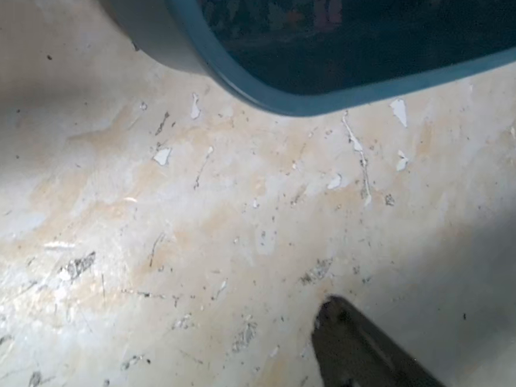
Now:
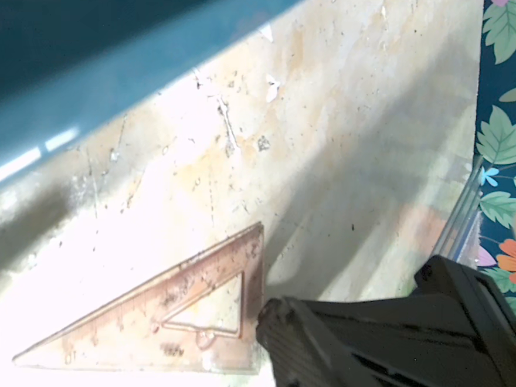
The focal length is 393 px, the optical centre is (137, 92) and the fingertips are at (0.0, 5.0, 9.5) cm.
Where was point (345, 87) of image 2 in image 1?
[467, 184]
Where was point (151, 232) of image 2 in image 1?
[305, 225]
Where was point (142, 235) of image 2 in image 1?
[300, 224]
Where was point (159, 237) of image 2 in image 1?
[309, 231]
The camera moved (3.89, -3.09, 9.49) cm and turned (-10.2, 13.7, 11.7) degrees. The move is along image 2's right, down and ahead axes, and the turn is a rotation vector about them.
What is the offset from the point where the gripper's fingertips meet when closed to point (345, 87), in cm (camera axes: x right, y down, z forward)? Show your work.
In image 1: (467, 184)
Lens distortion: small, but non-square pixels can throw off triangulation
Depth ≈ 21.8 cm
Right of the camera = (x - centre x) × depth / focal length = (345 - 137) × 21.8 / 393 = 11.5 cm
Down from the camera = (y - centre y) × depth / focal length = (87 - 92) × 21.8 / 393 = -0.3 cm
From the fingertips = (right, down, depth) - fingertips = (11.5, -0.3, 21.8) - (0.0, 5.0, 9.5) = (11.5, -5.3, 12.3) cm
If I closed now, would that point be between the fingertips? no
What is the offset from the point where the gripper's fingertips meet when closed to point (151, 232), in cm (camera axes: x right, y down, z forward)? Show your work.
In image 1: (305, 225)
Lens distortion: small
Corrected for the turn = (305, 225) rotated by (10.2, -13.7, -11.7) degrees = (213, 121)
Parallax in y = 121 - 232 = -111 px
Pixels from centre = 121 - 92 = 29 px
Depth = (focal length × move down - pixels from centre × move ahead) / parallax = (393 × (-3.09) - 29 × 9.49) / (-111) = (-1214.37 - 275.21) / (-111) = -1489.58 / (-111) = 13.4 cm
Right of the camera ≈ 0.5 cm
Down from the camera ≈ 4.4 cm
From the fingertips = (right, down, depth) - fingertips = (0.5, 4.4, 13.4) - (0.0, 5.0, 9.5) = (0.5, -0.6, 3.9) cm
If I closed now, would that point be between the fingertips? no
